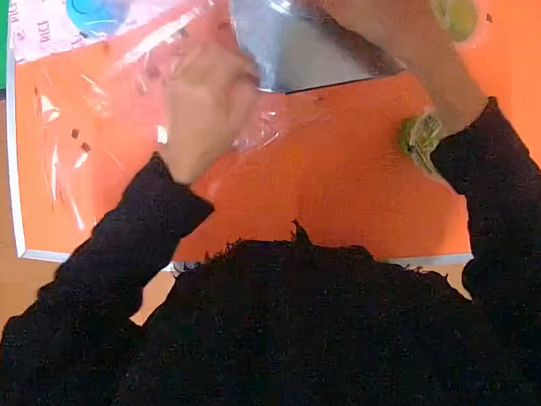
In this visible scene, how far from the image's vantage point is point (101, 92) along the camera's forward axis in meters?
0.52

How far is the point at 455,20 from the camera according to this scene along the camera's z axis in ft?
1.42

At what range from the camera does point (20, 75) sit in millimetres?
502

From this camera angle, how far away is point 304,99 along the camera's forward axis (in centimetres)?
54.6

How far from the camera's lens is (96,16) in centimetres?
49.2

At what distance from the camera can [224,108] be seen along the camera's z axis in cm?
34.5

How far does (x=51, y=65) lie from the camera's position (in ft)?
1.65

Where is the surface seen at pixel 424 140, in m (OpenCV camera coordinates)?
(0.177, -0.068, 0.460)

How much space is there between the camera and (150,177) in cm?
39.2

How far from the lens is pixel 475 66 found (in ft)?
1.86
